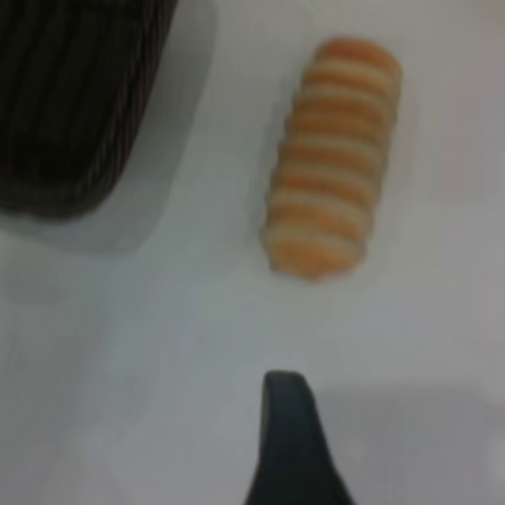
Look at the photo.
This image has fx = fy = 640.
Q1. Can u tell how long the bread located at (336,158) is
Tell me briefly.
A1. 0.149 m.

Q2. Does a 0.04 m opening suffice to grasp the bread located at (336,158) across its width? Reply YES or NO.
A2. NO

Q3. Give me the range from the camera to the bread located at (336,158). Tell me briefly.
A3. Roughly 0.370 m.

